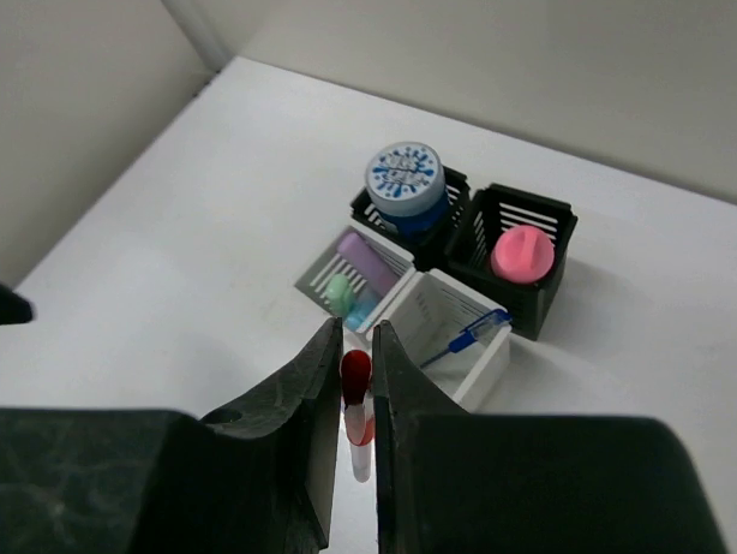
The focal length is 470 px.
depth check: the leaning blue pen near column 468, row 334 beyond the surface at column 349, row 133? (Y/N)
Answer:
N
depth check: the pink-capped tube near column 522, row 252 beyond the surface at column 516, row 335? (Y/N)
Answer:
N
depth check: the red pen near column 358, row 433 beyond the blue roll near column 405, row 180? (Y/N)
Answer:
N
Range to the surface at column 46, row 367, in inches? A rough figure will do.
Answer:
23 in
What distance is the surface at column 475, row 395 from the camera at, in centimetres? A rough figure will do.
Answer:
37 cm
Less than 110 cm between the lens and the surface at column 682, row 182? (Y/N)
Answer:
Y
